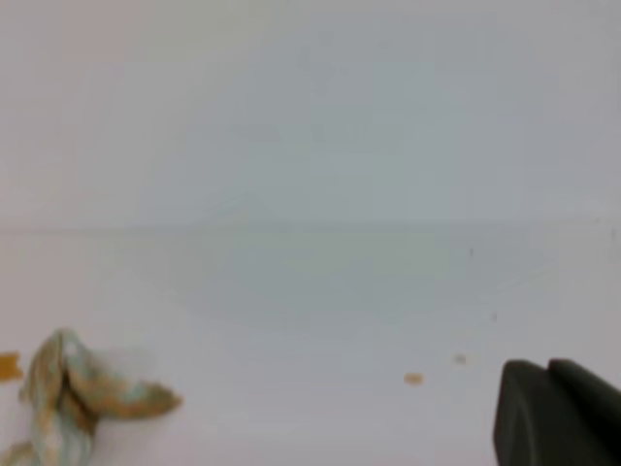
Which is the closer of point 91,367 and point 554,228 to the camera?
point 91,367

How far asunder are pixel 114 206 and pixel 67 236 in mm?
51

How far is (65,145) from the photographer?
532 millimetres

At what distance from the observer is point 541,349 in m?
0.461

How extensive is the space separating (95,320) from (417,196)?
0.342 metres

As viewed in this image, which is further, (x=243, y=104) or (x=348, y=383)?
(x=243, y=104)

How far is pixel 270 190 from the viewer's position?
588 millimetres

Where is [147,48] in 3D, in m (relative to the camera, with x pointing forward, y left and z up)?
(0.495, 0.126, 0.168)

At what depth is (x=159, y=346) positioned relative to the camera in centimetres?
42.6

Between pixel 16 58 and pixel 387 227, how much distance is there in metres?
0.377

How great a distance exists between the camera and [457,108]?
0.565 m

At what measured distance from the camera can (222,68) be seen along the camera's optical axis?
1.685ft

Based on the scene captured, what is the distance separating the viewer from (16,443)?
336 millimetres

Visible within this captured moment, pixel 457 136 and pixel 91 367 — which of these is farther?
pixel 457 136

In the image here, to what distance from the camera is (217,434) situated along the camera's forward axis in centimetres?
36.1

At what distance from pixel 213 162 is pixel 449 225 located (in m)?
0.259

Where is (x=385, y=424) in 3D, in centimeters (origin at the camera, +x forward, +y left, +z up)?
(38.1, -5.5, -11.2)

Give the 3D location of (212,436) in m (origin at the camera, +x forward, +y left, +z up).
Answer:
(0.359, 0.053, -0.113)

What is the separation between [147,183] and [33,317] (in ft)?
0.571

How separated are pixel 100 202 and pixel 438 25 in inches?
13.66

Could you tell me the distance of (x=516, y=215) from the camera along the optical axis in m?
0.642
